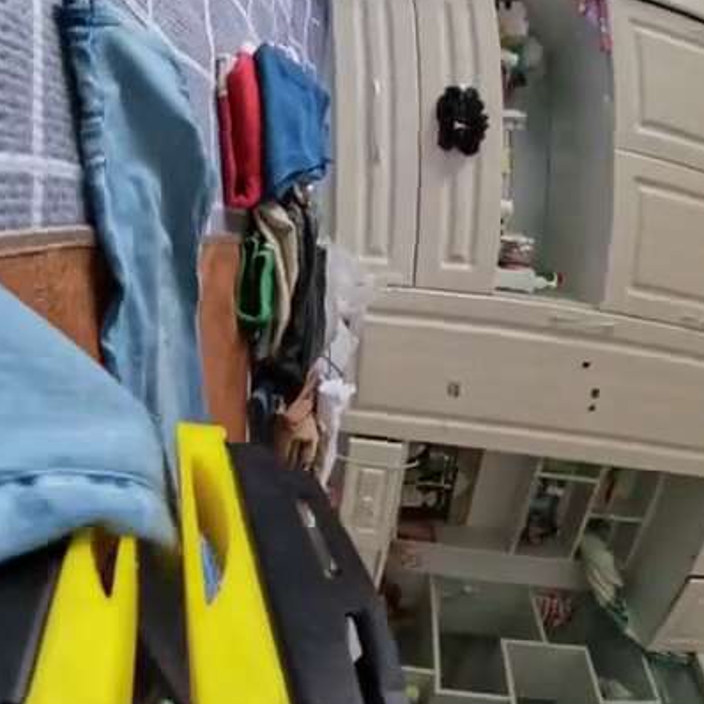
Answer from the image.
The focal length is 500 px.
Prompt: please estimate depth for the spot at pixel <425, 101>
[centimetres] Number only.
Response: 172.1

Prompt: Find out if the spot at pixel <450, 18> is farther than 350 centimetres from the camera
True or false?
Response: False

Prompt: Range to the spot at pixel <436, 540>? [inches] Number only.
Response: 108.9

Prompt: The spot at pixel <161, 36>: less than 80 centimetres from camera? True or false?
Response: True

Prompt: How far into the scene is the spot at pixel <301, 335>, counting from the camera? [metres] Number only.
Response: 1.080

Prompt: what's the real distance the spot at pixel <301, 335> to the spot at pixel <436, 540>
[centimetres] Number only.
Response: 209.3

